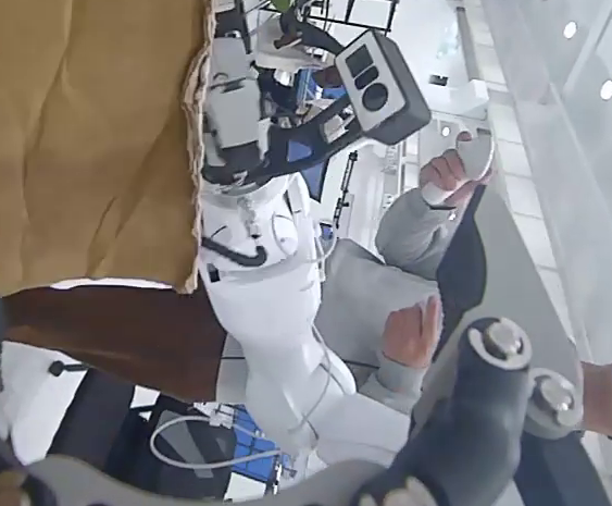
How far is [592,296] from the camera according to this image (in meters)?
5.357

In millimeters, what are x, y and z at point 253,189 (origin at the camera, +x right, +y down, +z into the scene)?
(-36, -43, 362)

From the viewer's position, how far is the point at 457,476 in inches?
2.83

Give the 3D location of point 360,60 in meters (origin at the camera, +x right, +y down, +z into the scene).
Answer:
(0.035, -0.118, 0.318)

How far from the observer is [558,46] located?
634.9cm

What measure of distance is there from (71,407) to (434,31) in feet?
19.642

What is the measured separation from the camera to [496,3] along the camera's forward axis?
6.801 meters

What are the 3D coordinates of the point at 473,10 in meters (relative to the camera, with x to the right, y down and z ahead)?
(2.143, -3.050, 6.585)

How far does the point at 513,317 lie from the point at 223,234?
0.312 m

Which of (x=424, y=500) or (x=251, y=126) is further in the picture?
(x=251, y=126)

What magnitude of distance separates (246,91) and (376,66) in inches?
3.38

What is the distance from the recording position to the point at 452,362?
8.8 centimetres

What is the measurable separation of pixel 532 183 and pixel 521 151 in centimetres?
41.0

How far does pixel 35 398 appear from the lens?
1.809 metres

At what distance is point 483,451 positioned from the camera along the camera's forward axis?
2.96 inches

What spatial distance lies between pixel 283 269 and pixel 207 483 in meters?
1.565

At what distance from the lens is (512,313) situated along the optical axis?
3.97 inches

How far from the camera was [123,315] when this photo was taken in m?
0.912

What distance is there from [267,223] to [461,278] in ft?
0.942
